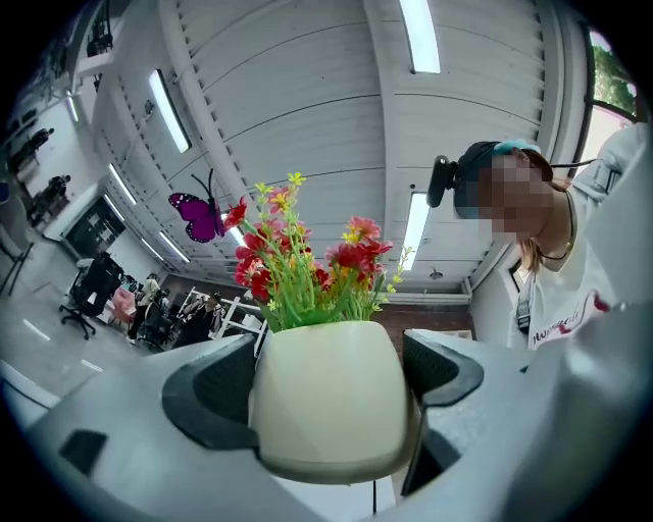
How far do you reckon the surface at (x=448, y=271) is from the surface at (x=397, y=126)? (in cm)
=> 263.0 cm
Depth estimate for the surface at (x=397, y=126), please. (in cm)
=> 117.3 cm
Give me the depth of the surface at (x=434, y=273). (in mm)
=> 2108 mm
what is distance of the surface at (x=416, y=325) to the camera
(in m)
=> 2.698 m
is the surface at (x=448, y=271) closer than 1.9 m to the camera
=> Nope
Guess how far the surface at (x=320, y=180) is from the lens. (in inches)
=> 71.6 in
